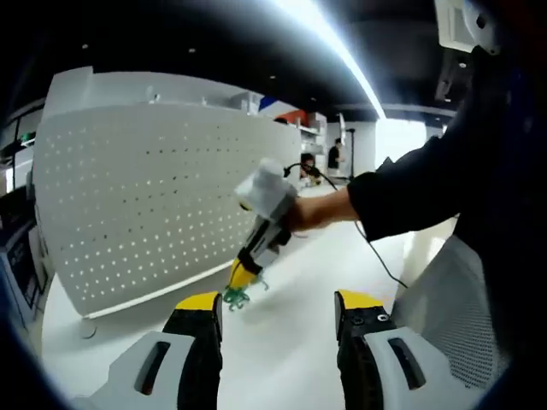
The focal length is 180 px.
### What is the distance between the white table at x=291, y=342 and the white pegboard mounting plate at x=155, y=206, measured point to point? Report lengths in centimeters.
32.2 cm.

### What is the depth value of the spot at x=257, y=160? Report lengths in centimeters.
45.5 cm.

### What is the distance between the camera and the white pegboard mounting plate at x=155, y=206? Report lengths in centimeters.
27.5 cm.

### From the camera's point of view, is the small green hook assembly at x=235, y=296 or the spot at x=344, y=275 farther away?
The spot at x=344, y=275.

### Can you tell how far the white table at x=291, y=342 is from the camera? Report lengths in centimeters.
22.0 cm.

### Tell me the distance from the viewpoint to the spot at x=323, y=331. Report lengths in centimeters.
23.6 cm.

